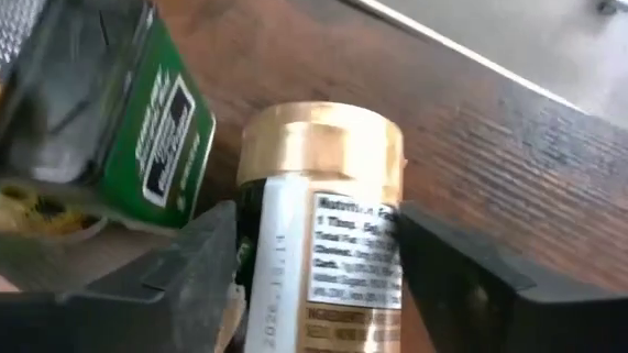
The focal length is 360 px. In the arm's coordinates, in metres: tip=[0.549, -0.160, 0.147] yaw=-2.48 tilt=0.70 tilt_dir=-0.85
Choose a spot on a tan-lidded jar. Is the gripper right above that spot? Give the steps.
Tan-lidded jar: at (320, 233)
Where the gripper would land: (318, 217)
Gap right in the image ~ 0.000 m
Gap up in the image ~ -0.008 m
Image right, in the arm's axes = (cos(yaw), sin(yaw)) = (cos(-2.48), sin(-2.48)) = (-0.789, -0.614)
Image up, in the arm's axes = (-sin(yaw), cos(yaw)) = (0.614, -0.789)
Move = gap right * image right + gap up * image up = 0.000 * (-0.789, -0.614) + (-0.008) * (0.614, -0.789) = (-0.005, 0.006) m
Target = tip + move = (0.549, -0.160) + (-0.005, 0.006) = (0.544, -0.154) m
Distance to move = sqrt((-0.005)**2 + 0.006**2) = 0.008 m
Lined up (within 0.02 m)? 0.008 < 0.02, so yes
